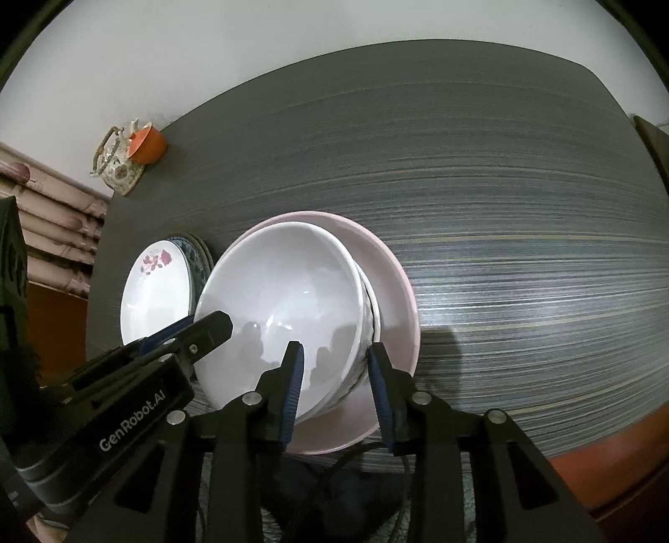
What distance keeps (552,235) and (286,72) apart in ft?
1.473

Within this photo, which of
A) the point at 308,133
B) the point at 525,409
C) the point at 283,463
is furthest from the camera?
the point at 308,133

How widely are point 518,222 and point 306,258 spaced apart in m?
0.186

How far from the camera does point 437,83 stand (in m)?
0.229

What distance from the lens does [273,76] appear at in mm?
334

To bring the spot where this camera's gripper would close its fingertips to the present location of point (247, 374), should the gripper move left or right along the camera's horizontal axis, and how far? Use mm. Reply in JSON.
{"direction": "left", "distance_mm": 59}

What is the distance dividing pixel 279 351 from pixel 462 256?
15.9 centimetres

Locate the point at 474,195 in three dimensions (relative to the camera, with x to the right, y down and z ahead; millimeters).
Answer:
(127, -79, 198)

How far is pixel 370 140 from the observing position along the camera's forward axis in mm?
243

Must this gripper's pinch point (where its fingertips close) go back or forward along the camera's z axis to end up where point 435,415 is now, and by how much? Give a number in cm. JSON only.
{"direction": "back", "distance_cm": 6.0}

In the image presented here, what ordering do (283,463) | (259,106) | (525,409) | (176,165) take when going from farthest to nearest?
1. (176,165)
2. (259,106)
3. (283,463)
4. (525,409)

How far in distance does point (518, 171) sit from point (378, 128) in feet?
0.508

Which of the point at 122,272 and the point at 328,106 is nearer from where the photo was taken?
the point at 328,106

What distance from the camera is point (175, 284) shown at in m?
0.271

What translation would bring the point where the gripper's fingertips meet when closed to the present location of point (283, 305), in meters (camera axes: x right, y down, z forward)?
(-0.034, -0.022, 0.041)

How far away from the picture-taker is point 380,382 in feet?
0.301

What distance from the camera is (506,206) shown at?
0.614 feet

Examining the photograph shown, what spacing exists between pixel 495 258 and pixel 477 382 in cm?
10.3

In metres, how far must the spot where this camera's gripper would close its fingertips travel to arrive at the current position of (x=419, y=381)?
0.099

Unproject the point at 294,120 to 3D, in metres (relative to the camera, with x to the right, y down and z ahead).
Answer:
(-0.050, -0.210, 0.284)

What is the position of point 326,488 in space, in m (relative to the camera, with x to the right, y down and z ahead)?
(-0.007, 0.207, 0.200)

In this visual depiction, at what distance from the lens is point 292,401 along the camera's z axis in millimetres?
86

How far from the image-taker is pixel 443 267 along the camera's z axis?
196 mm

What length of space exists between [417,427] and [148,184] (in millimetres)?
568

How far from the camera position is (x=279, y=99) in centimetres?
30.7

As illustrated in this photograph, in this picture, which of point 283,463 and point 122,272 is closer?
point 283,463

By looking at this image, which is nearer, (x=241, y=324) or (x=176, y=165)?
(x=241, y=324)
